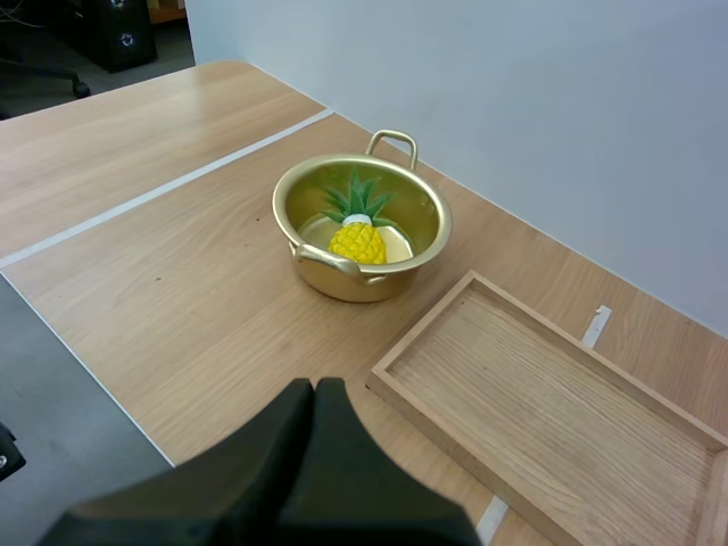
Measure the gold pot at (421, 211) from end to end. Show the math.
True span ≈ 15.6 cm
Endpoints: (339, 154), (395, 295)
Span in the image = √((395 - 339)² + (295 - 154)²) = 152 px
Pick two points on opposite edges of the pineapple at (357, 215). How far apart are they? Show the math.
True span ≈ 6.9 cm
Endpoints: (328, 210), (391, 221)
Span in the image = √((391 - 328)² + (221 - 210)²) = 64 px
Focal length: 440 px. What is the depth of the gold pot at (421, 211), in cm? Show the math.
Distance = focal length × true span / span in the image = 440 × 15.6 / 152 = 45.2 cm
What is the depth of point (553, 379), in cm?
38.4
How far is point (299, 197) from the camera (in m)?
0.435
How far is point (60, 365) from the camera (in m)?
1.063
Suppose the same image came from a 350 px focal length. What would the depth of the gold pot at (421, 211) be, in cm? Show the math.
Distance = focal length × true span / span in the image = 350 × 15.6 / 152 = 35.9 cm
